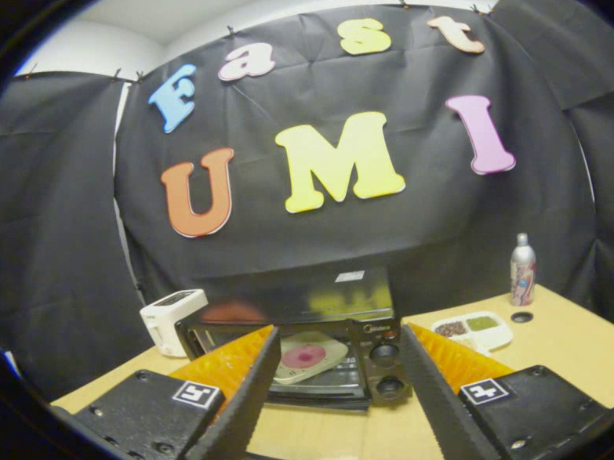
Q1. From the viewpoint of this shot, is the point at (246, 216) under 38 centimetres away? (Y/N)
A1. N.

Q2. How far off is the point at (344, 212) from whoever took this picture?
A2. 71.9 centimetres.

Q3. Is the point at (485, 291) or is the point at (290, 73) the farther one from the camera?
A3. The point at (290, 73).

